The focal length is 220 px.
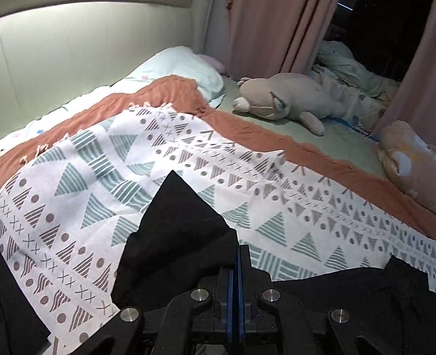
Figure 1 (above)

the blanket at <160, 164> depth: 491 mm.
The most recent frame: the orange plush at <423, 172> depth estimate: 599 mm.
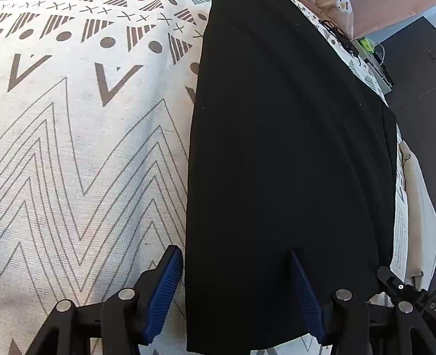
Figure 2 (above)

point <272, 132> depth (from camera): 144 mm.
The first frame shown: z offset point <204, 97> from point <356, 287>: 503 mm.
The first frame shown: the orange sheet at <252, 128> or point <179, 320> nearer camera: Point <179, 320>.
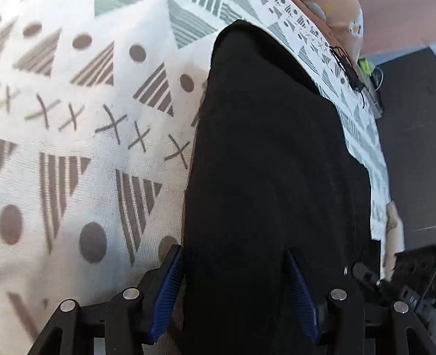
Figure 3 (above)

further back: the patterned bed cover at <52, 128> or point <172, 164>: Point <172, 164>.
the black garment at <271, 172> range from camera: 134 mm.
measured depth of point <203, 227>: 113 mm.
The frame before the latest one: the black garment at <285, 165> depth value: 143 mm.
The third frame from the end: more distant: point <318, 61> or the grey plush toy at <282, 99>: Point <318, 61>.
